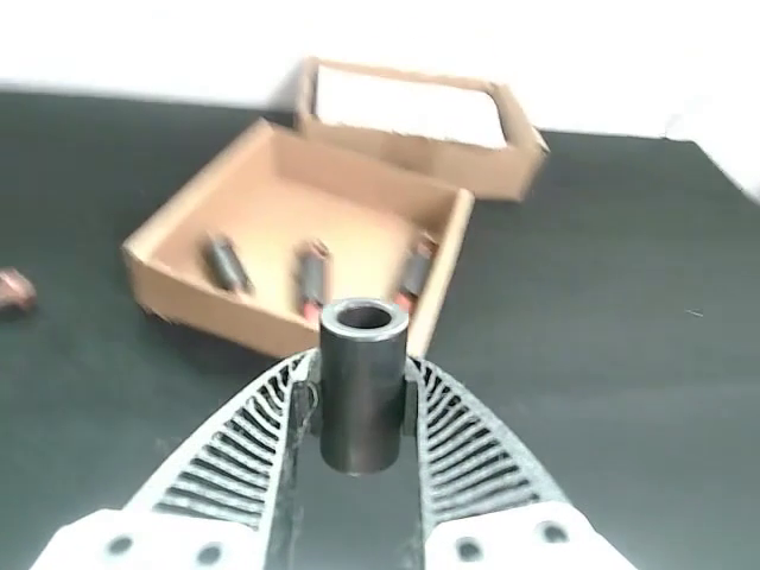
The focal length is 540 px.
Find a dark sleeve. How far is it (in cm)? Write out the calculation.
Pixel: (362, 398)
Edge pixels: (361, 473), (364, 298)
Size in pixels = √((364 − 361)² + (473 − 298)²) = 175 px
Real size ≈ 4.1 cm
Distance = focal length × real size ÷ size in pixels = 540 × 4.1 ÷ 175 = 12.7 cm
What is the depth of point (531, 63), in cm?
49.4
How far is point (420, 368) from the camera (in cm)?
12.7
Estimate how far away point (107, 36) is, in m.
0.415
